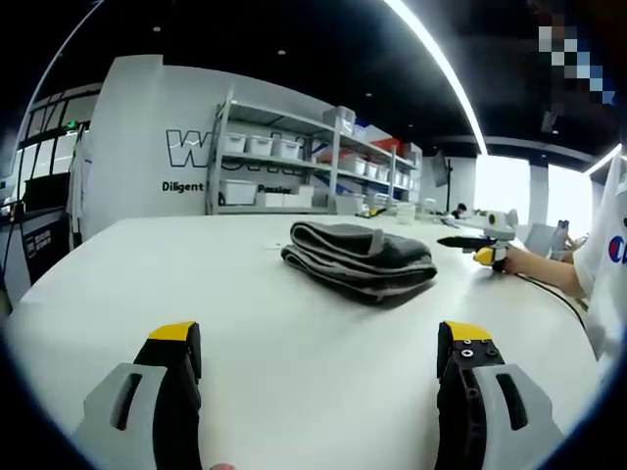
[request] Of pixel (x=199, y=163) and the folded grey towel at pixel (x=358, y=259), which is a longer way from the camera?
[reply] Pixel (x=199, y=163)
[request] Camera distance of the white table at pixel (x=196, y=294)? Measure in cm.
[reply] 19.2 cm
[request] I'd like to know which is nearer the camera: pixel (x=336, y=146) or pixel (x=491, y=256).
[reply] Pixel (x=491, y=256)
